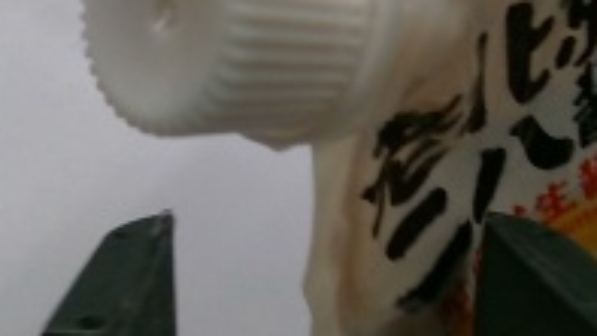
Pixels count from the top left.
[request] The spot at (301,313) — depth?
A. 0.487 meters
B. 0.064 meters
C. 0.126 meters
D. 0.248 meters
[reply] D
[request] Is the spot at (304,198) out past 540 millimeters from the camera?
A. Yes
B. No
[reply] B
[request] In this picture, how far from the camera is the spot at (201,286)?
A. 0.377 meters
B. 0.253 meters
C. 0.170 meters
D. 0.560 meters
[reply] B
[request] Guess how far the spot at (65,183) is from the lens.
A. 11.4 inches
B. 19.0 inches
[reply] A
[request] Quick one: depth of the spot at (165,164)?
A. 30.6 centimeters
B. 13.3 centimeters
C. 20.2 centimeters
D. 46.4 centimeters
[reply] A
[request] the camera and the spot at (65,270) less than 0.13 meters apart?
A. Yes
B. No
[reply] B
